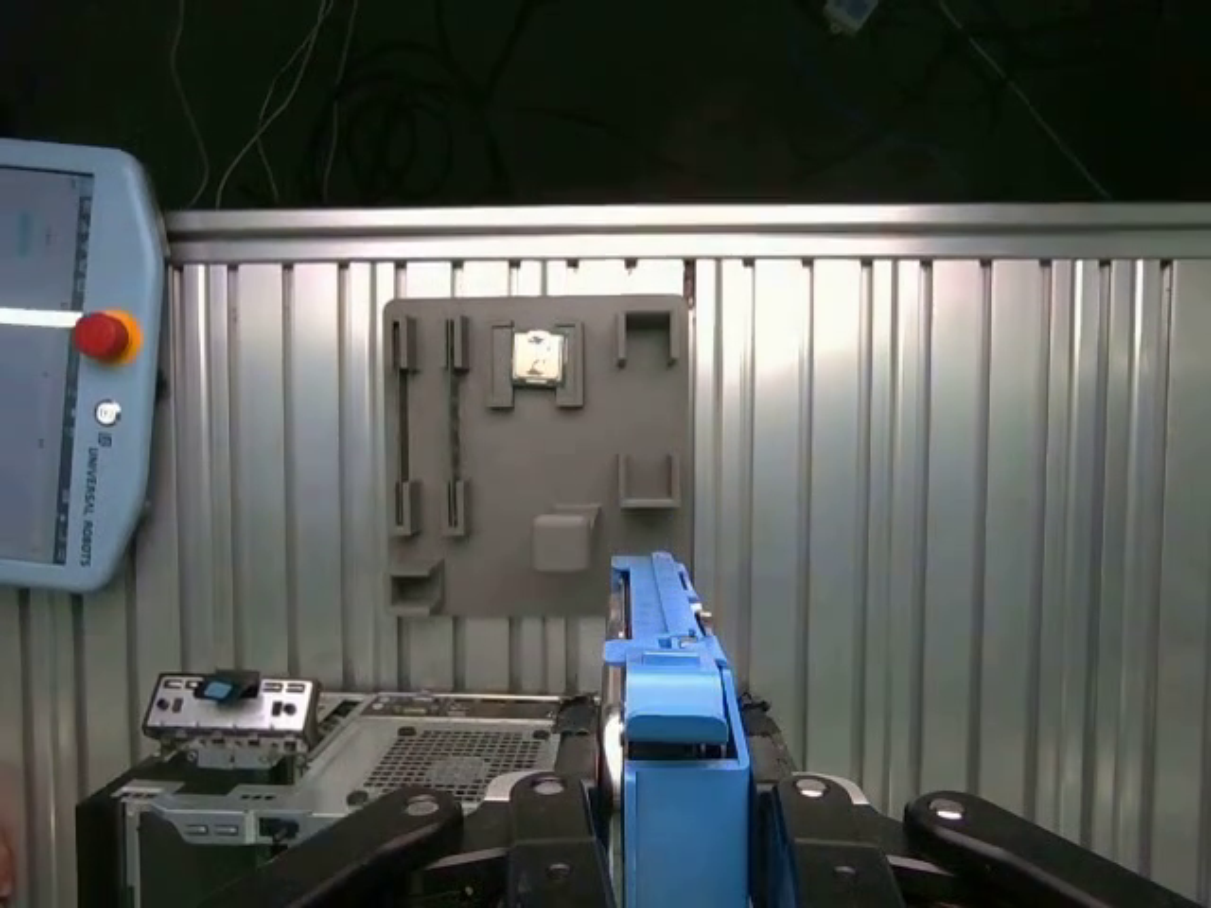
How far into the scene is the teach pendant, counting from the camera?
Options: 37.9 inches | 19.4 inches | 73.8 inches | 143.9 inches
19.4 inches

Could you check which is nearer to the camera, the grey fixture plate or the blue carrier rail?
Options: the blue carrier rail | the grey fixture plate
the blue carrier rail

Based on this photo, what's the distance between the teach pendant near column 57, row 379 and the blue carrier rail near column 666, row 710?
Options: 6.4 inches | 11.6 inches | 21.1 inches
21.1 inches

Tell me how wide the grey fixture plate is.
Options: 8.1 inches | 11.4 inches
8.1 inches

